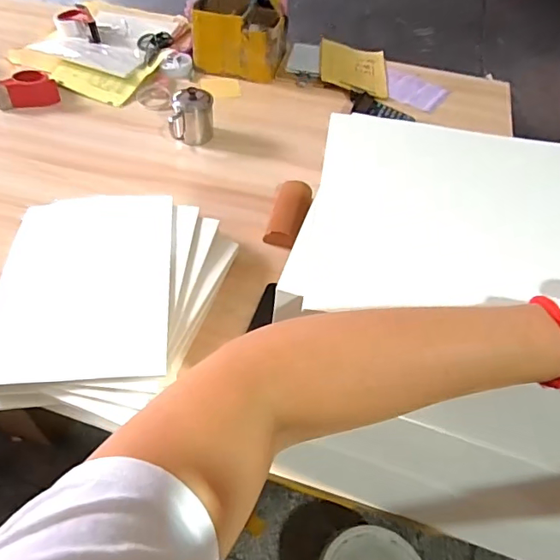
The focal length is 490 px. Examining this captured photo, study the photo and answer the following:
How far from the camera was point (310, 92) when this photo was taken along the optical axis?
1286 mm

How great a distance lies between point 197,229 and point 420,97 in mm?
834

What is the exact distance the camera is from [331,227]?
417 mm

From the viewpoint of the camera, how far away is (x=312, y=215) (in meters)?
0.423

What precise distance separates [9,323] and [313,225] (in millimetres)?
525

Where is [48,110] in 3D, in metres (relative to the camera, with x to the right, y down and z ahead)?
(-0.568, -0.415, 1.168)

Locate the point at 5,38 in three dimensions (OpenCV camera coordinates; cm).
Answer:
(-91.5, -80.4, 158.3)

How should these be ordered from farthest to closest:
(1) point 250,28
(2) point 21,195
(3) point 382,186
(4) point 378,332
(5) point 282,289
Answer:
(1) point 250,28 > (2) point 21,195 > (3) point 382,186 > (5) point 282,289 > (4) point 378,332

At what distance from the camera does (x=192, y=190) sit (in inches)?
42.34

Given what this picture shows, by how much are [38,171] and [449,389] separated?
1.018m

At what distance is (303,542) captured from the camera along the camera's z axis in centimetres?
134.9

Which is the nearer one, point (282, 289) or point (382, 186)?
point (282, 289)

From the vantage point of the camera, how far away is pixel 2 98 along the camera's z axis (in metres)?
1.153

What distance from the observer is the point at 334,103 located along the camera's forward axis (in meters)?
1.229

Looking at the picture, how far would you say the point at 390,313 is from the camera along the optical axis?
286 mm

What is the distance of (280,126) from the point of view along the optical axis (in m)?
1.164

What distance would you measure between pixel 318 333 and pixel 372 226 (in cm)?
17.5

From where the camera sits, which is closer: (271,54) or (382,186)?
(382,186)

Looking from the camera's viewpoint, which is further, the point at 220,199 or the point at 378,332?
the point at 220,199

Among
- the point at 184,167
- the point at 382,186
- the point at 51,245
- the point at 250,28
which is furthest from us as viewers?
the point at 250,28

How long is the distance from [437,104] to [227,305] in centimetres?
86.0

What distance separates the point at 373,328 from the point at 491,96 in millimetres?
1280

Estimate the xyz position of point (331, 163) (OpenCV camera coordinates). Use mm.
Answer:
(49, -112, 469)
